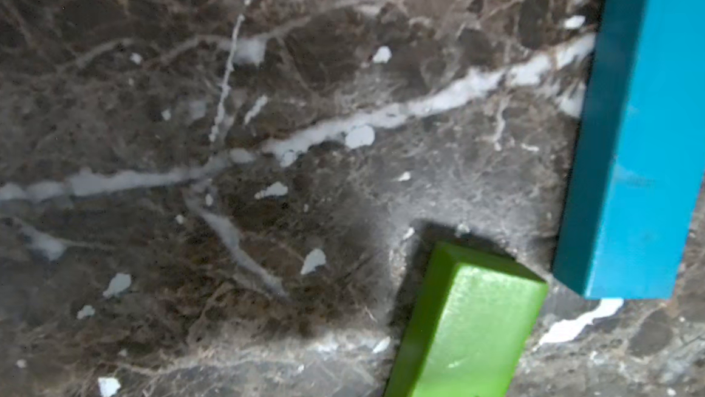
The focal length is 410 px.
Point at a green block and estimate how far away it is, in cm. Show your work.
Pixel: (478, 305)
Edges: (402, 341), (510, 379)
Apparent size = √((510 − 402)² + (379 − 341)²) = 114 px
Actual size ≈ 3.2 cm
Distance = focal length × actual size ÷ apparent size = 410 × 3.2 ÷ 114 = 11.5 cm
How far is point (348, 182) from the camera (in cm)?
11.5
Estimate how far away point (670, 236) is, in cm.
11.5
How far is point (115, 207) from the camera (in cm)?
10.8
